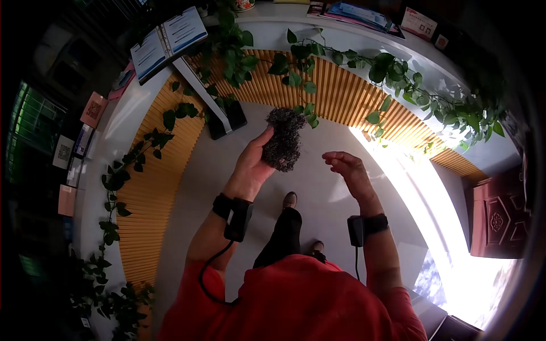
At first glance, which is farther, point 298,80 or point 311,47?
point 298,80

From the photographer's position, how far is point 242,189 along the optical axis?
29.4cm

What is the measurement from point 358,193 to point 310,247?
0.871m

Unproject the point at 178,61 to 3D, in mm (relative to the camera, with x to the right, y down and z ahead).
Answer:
(-533, -610, 747)

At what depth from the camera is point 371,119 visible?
0.865 metres

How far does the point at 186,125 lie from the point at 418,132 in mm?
1856

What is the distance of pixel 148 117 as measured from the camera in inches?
36.62

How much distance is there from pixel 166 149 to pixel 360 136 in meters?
1.632

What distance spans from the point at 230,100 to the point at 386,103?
1.331m

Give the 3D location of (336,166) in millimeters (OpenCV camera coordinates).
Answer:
(138, -5, 363)

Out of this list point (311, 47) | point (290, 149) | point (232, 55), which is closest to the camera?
point (290, 149)

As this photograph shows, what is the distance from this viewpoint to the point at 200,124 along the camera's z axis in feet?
4.951

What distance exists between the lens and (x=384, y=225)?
0.306 meters

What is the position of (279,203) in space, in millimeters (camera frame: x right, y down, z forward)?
(43, 240, 1195)

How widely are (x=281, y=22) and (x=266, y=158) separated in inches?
30.30

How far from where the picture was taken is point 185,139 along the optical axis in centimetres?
141.8

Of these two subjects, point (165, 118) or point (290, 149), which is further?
point (165, 118)

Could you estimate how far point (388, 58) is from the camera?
1.819 ft

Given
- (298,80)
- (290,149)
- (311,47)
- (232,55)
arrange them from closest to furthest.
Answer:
(290,149)
(311,47)
(232,55)
(298,80)

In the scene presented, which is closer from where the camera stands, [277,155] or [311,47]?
[277,155]

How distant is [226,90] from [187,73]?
616mm

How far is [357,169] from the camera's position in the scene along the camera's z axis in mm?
341

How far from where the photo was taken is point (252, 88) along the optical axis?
1323 mm
